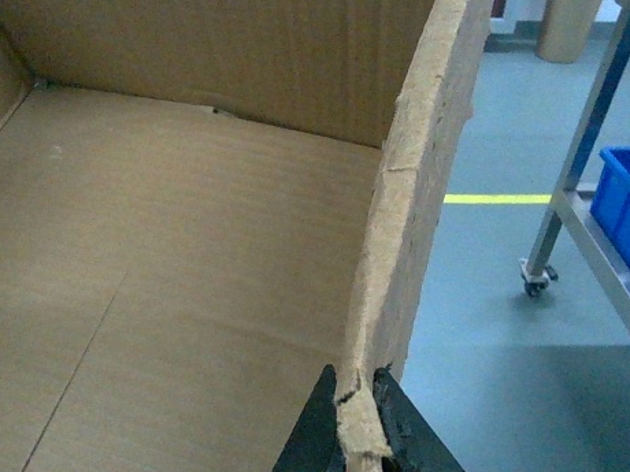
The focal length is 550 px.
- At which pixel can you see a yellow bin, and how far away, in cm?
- I can't spot any yellow bin.
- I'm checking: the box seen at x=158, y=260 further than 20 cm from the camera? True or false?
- true
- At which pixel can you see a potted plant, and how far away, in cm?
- This image doesn't seem to have a potted plant in it.
